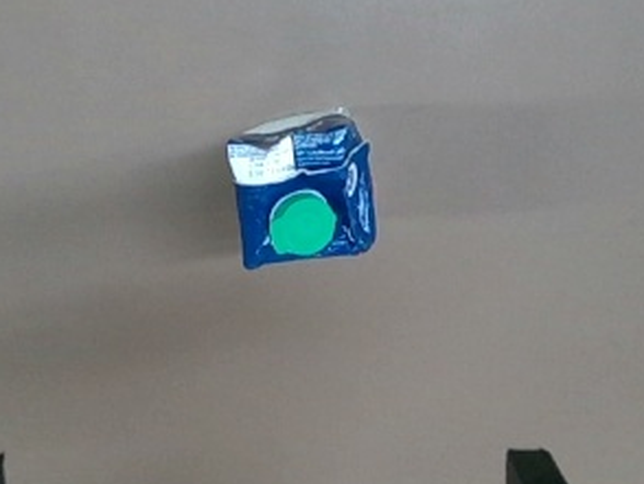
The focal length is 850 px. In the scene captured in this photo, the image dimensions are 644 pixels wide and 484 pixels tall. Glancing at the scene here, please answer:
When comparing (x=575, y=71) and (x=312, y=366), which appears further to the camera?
(x=312, y=366)

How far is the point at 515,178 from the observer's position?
24.63 inches

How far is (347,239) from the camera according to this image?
445 millimetres

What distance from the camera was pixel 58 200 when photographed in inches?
24.62

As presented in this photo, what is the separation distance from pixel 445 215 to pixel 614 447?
229 millimetres

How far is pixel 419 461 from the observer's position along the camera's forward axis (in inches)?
26.66

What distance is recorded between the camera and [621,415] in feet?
2.200

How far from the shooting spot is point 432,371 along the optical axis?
0.660 m

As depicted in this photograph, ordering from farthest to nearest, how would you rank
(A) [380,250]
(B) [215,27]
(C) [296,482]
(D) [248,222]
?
1. (C) [296,482]
2. (A) [380,250]
3. (B) [215,27]
4. (D) [248,222]

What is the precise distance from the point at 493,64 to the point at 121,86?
270 mm

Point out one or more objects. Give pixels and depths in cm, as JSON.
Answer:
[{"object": "green cap", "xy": [301, 224], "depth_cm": 42.7}]

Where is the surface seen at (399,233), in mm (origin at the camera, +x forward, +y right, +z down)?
(634, 58, -8)

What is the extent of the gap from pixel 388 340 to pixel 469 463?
0.389 ft

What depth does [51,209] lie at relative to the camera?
0.627 metres

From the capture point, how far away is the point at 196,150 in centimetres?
61.8

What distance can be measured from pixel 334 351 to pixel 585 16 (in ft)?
1.015

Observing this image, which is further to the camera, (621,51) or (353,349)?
(353,349)

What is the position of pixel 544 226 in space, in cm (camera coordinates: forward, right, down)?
(63.5, 16.5, -1.2)
